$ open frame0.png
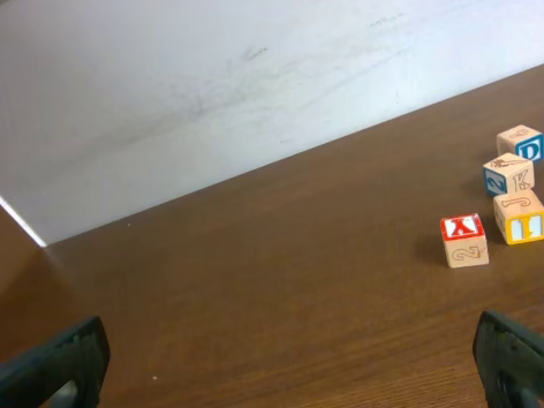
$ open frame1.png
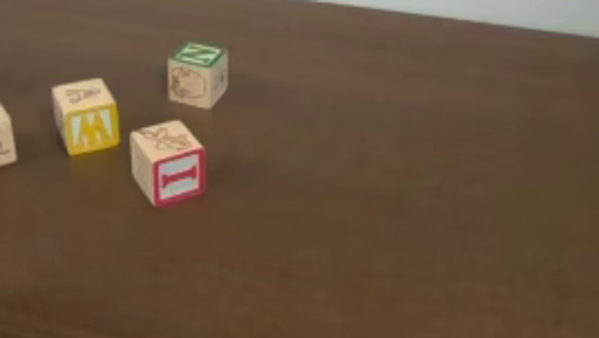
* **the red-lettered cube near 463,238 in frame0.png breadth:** 3.1 cm
